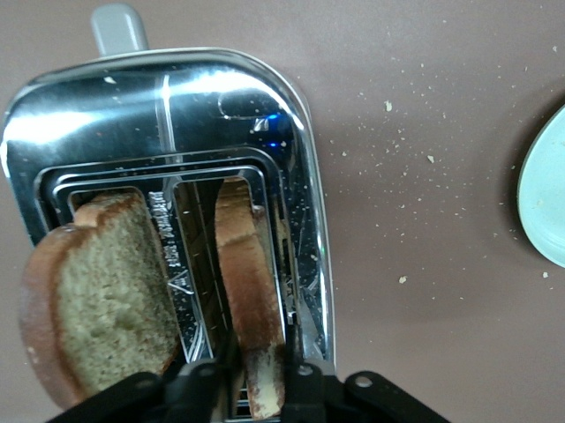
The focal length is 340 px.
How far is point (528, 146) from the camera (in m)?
0.317
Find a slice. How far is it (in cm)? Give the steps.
Position in the image: (244, 263)
Endpoints: (228, 302), (275, 293)
Size in pixels = sqrt((275 - 228)^2 + (302 - 293)^2) = 48 px
Actual size: about 1.9 cm
Distance from the camera = focal length * actual size / size in pixels = 340 * 1.9 / 48 = 13.5 cm
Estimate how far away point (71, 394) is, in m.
0.144
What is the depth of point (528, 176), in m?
0.312
